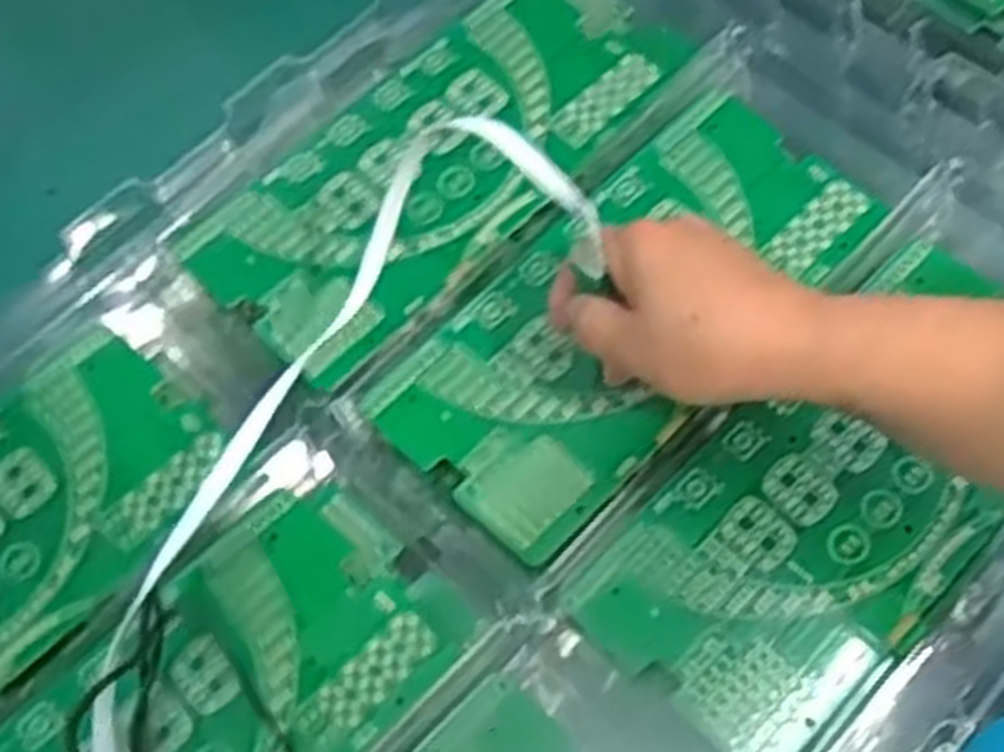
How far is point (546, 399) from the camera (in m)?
0.54
